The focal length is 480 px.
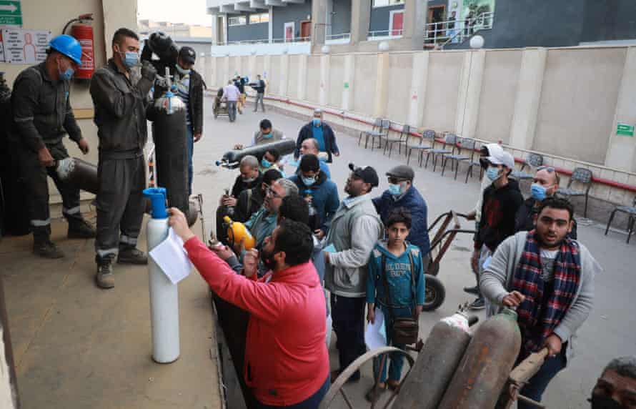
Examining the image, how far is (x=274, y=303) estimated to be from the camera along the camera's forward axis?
2311 millimetres

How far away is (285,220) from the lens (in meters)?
2.48

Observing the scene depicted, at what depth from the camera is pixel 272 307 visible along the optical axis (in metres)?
2.31

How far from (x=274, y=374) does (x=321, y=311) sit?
42cm

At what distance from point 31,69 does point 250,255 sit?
263 centimetres

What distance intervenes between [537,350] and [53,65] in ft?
13.5

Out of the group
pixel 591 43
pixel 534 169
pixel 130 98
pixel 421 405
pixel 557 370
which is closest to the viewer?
pixel 421 405

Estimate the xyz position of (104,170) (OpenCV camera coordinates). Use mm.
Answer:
(-1616, -257, 3604)

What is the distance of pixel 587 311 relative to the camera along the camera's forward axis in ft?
9.25

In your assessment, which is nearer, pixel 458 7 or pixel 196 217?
pixel 196 217

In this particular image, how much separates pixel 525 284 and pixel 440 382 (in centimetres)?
96

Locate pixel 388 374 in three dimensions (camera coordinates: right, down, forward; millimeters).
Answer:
(577, 1391, 3900)

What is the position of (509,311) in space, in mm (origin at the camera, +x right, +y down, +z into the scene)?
(1018, 567, 2523)

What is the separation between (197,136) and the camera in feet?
19.0

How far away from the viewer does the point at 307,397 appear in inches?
104

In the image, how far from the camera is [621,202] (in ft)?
29.1

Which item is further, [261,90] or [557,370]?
[261,90]

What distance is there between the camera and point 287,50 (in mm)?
30094

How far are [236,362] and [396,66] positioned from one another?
540 inches

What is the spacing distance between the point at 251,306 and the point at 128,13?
14.3 ft

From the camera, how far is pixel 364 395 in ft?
12.9

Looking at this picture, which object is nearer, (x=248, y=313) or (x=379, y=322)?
(x=248, y=313)

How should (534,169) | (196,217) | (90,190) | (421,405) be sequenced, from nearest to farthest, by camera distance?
(421,405) < (90,190) < (196,217) < (534,169)
